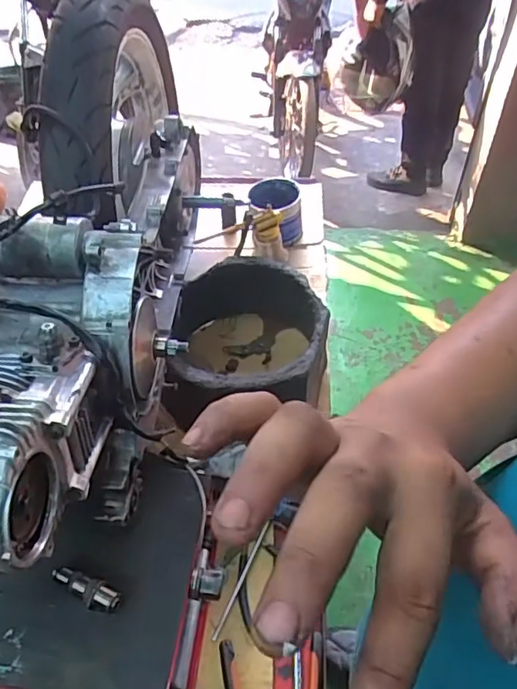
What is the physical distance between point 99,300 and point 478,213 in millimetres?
1875

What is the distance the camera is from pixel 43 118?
0.576 metres

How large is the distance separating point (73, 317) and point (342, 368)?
1336 millimetres

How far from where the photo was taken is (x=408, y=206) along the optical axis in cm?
244.9

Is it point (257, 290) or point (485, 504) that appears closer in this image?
point (485, 504)

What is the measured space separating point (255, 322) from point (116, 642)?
0.562 meters

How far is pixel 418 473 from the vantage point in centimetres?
21.0

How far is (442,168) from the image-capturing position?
2.494 meters

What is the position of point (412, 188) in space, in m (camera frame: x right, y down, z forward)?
(0.670, -0.682, 2.471)

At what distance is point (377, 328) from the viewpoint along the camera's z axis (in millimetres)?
1860

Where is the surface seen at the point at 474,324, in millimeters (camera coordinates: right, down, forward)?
(137, -13, 360)

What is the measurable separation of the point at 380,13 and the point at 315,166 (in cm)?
70.0

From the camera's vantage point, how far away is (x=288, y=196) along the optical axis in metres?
1.107

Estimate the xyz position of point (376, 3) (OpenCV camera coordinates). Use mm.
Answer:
(398, -1157, 1917)

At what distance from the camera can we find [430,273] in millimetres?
2010

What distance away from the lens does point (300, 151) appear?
2.315m

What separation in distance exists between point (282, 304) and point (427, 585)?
75.8 centimetres

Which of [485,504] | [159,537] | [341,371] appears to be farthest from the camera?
[341,371]

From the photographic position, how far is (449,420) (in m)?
0.301

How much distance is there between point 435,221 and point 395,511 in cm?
230.2

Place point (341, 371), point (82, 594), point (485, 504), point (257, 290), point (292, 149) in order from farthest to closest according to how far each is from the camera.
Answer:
point (292, 149) → point (341, 371) → point (257, 290) → point (82, 594) → point (485, 504)

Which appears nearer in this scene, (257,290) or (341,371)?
(257,290)

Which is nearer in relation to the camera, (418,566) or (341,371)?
(418,566)
